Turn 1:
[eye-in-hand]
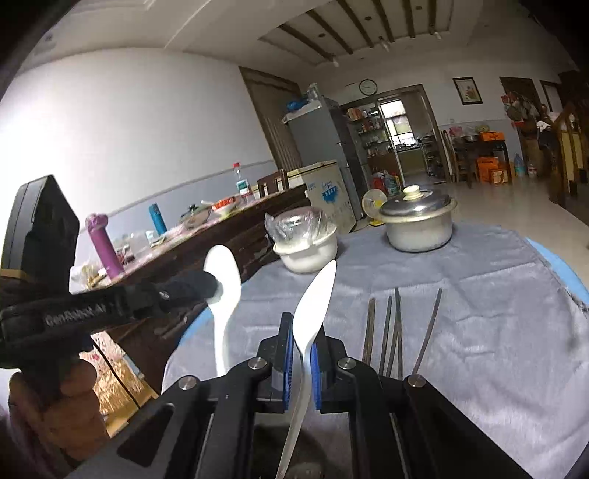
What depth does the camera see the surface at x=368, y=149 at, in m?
Around 4.12m.
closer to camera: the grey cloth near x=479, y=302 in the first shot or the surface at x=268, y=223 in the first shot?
The grey cloth near x=479, y=302 in the first shot is the nearer one.
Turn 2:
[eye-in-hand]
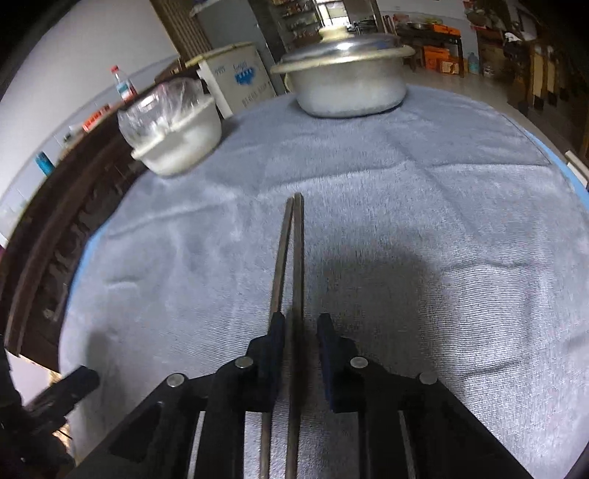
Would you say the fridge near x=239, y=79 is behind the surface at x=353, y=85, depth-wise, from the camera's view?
yes
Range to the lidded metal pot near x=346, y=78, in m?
About 0.20m.
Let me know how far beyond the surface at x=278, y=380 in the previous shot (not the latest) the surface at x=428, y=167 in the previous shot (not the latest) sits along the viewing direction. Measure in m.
Roughly 3.82m farther from the camera.
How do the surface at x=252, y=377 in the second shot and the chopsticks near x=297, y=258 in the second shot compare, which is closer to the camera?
Pretty sure it's the surface at x=252, y=377 in the second shot.
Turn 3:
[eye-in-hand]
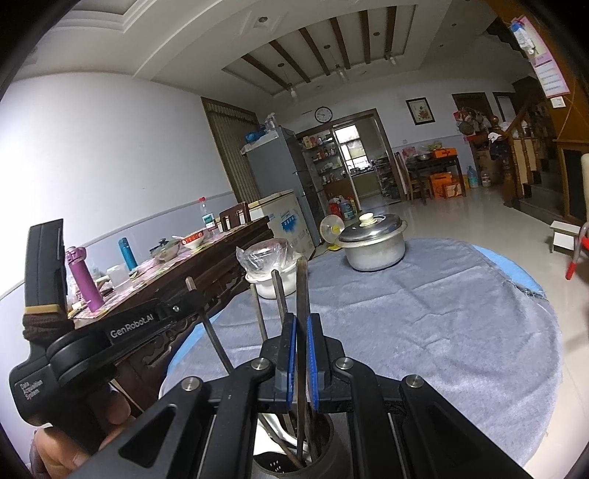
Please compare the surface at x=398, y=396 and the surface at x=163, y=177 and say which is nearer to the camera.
The surface at x=398, y=396 is in front.
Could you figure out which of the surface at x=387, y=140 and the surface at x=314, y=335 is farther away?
The surface at x=387, y=140, it's more distant.
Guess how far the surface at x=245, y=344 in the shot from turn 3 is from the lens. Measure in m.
I'd say 0.48m.
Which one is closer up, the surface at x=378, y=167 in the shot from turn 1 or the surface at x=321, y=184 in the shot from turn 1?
Pretty sure it's the surface at x=321, y=184 in the shot from turn 1.
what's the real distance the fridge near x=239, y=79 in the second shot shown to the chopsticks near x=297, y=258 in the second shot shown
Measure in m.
roughly 1.93m
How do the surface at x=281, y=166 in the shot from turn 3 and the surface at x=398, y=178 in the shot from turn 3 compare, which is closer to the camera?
Should be the surface at x=281, y=166 in the shot from turn 3.
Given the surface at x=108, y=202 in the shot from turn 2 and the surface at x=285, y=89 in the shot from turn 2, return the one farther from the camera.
The surface at x=285, y=89 in the shot from turn 2 is further away.
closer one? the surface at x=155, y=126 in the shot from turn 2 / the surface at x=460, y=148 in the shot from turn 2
Going with the surface at x=460, y=148 in the shot from turn 2.
